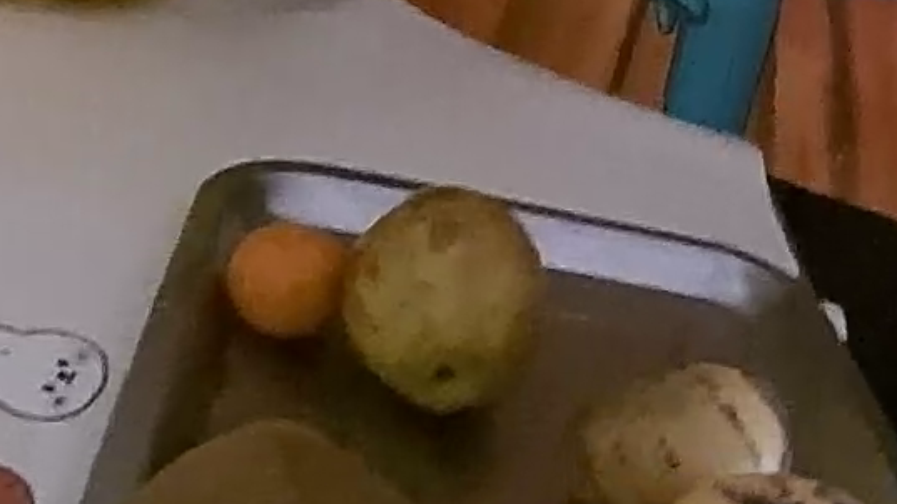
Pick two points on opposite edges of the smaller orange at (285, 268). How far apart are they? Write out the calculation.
Real span ~ 3.0 cm
Endpoints: (271, 335), (295, 224)
Apparent span = sqrt((295 - 271)**2 + (335 - 224)**2) = 114 px
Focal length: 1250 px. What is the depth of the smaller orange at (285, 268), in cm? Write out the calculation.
Depth = focal length * real span / apparent span = 1250 * 3.0 / 114 = 32.9 cm
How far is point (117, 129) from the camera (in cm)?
42.3
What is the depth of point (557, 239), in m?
0.42
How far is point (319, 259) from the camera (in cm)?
32.4
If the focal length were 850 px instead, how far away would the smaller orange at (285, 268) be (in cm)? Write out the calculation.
Depth = focal length * real span / apparent span = 850 * 3.0 / 114 = 22.4 cm
